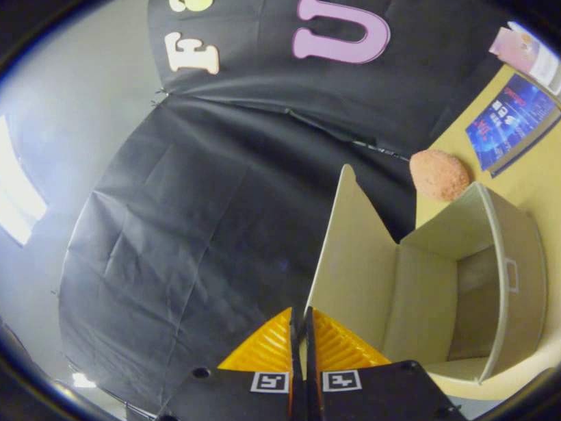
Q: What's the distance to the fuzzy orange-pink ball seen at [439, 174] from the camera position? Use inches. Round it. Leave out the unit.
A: 17
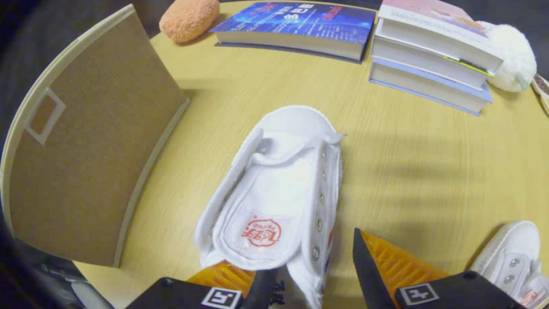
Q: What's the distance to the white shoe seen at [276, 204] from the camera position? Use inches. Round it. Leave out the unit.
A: 5
